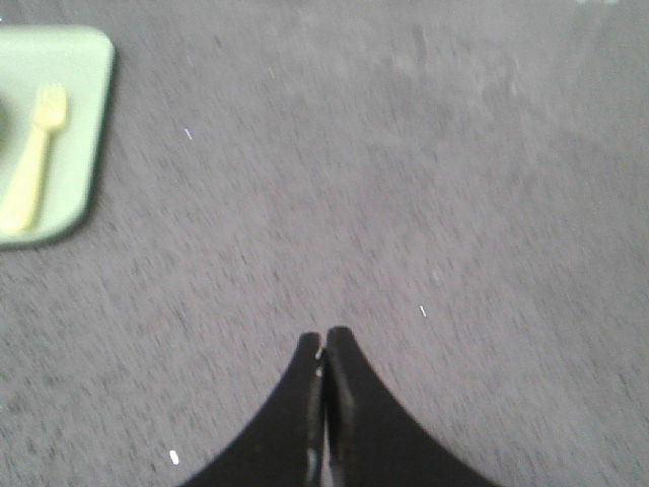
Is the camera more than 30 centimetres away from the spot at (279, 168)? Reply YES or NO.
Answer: YES
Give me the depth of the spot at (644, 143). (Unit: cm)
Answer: 48.3 centimetres
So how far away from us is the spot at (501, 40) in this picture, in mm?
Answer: 593 millimetres
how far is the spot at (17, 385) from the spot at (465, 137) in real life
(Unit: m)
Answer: 0.397 metres
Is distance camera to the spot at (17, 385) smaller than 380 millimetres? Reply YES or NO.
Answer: YES
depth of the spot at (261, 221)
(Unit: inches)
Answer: 15.0 inches
